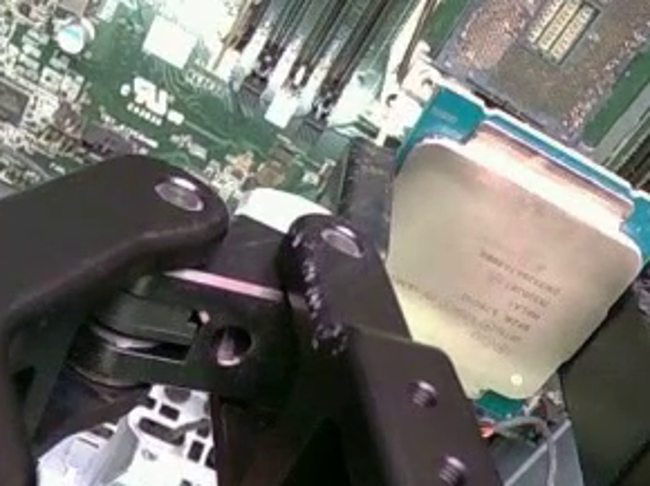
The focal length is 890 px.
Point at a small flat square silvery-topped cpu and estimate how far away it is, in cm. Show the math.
Position in the image: (521, 265)
Endpoints: (393, 183), (600, 321)
Span in pixels = √((600 - 393)² + (321 - 183)²) = 249 px
Physical span ≈ 4.2 cm
Distance from the camera = focal length · physical span / span in pixels = 890 · 4.2 / 249 = 15.0 cm
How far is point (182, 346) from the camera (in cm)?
10.3
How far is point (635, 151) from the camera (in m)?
0.281
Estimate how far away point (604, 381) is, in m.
0.146
